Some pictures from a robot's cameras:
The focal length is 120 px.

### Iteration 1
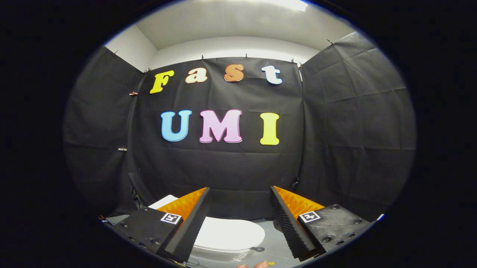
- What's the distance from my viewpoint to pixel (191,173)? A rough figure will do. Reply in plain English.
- Its depth is about 99 centimetres.

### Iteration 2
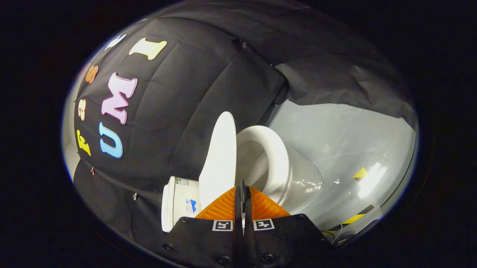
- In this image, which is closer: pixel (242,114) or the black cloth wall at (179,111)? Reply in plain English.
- The black cloth wall at (179,111) is closer.
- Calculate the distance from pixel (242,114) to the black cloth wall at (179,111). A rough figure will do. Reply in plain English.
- roughly 49 centimetres

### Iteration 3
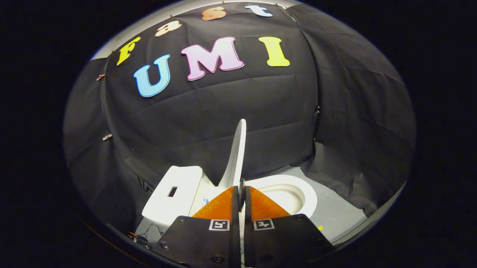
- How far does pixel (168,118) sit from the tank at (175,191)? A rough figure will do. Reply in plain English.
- Best guess: 62 centimetres.

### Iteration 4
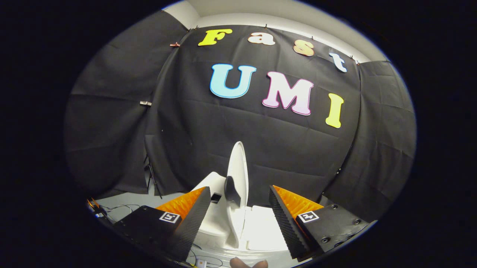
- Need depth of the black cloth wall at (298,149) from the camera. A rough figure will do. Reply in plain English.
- Estimated at 86 centimetres.
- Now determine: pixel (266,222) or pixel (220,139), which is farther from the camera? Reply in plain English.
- Pixel (220,139) sits farther back.

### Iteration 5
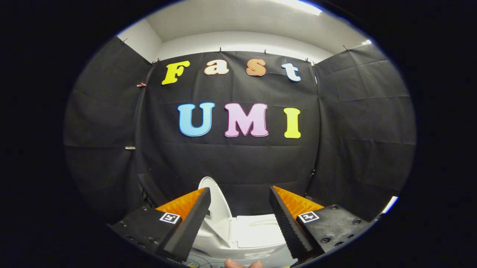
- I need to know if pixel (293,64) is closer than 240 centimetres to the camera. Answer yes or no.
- Yes
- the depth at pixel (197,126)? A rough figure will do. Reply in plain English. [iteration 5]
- Roughly 100 centimetres from the viewpoint.
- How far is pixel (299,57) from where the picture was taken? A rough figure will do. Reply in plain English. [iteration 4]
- Estimated at 73 centimetres.
